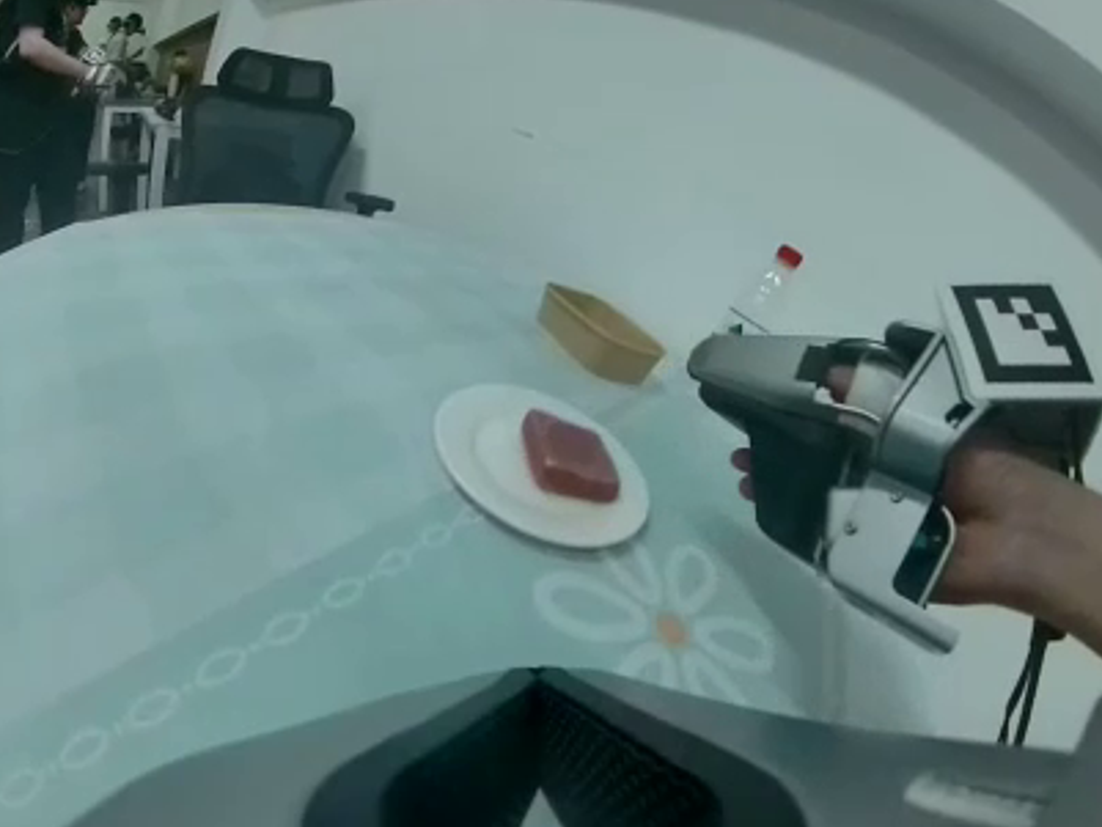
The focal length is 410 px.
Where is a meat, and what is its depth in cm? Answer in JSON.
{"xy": [564, 457], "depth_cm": 25.3}
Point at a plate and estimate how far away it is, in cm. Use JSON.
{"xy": [479, 446], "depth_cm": 26.1}
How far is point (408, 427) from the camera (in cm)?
25.7
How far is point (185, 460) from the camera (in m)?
0.171
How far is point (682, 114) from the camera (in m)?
0.593
